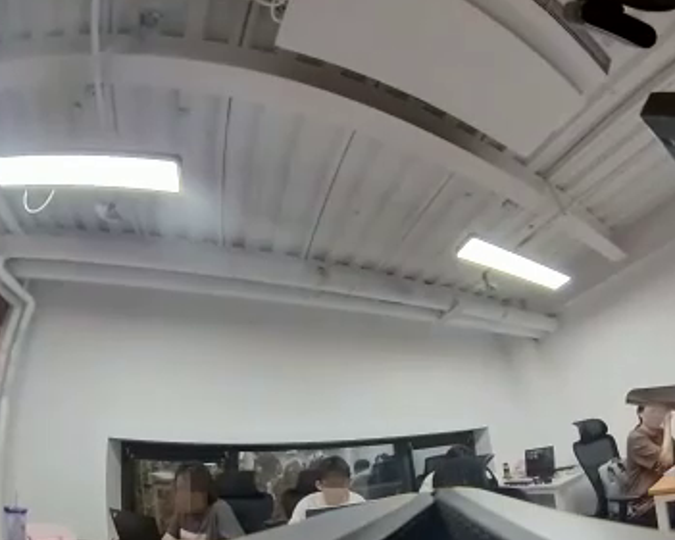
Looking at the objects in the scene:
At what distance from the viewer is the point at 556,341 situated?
2.548 metres

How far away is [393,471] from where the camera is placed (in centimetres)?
216.3

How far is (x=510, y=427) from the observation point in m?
2.474

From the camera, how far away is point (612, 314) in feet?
6.702

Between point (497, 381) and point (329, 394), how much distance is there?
1976 millimetres

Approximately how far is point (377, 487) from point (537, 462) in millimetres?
1459

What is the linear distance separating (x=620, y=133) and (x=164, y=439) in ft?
12.293

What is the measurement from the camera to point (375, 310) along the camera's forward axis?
2344 millimetres

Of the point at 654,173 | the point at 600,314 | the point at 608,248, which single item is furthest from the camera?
the point at 600,314

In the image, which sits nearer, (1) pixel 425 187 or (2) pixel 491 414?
(1) pixel 425 187

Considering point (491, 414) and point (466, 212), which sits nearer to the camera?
point (466, 212)

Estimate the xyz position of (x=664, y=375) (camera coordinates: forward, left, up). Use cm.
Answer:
(138.5, -277.6, -72.9)

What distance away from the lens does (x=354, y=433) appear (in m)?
2.151

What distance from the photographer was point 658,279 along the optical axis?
1.692m

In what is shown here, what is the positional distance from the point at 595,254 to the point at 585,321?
73.2 cm

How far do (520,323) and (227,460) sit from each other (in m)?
2.922

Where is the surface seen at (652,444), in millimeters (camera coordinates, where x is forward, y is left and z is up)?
(796, -1726, -875)

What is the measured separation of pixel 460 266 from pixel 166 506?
129.09 inches

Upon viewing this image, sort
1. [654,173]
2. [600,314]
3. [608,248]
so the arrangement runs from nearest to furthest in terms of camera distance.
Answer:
1. [654,173]
2. [608,248]
3. [600,314]

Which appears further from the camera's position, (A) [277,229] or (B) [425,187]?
(A) [277,229]

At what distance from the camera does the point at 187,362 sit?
2.137 metres

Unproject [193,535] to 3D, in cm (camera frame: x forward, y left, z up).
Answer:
(107.4, 83.7, -125.2)

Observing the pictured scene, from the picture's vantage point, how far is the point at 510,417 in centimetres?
254.5
